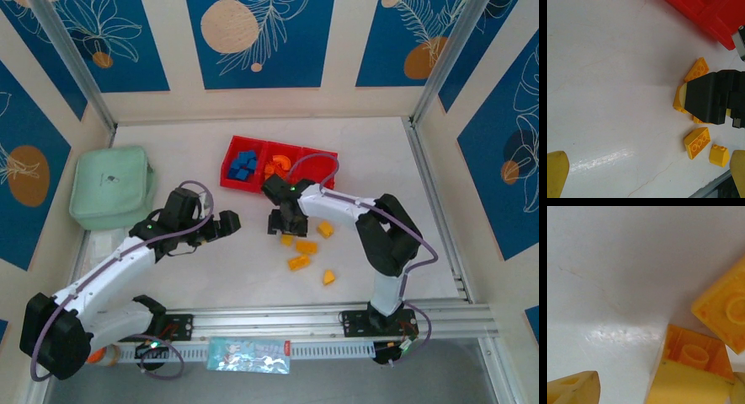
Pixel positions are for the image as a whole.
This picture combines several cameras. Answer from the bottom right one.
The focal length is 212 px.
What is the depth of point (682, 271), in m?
0.101
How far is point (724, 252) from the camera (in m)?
0.095
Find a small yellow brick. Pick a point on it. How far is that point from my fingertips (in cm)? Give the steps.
Where the fingertips would meet: at (665, 382), depth ≈ 9.4 cm
Small yellow brick: at (687, 390), depth ≈ 8.8 cm
Forward = object depth − fingertip depth = 8.8 − 9.4 = -0.6 cm
Right of the fingertips ≈ 0.9 cm
Down from the fingertips ≈ 0.2 cm
Straight-line distance = √(forward² + right² + down²) = √((-0.6)² + 0.9² + 0.2²) = 1.1 cm
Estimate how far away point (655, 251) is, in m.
0.099
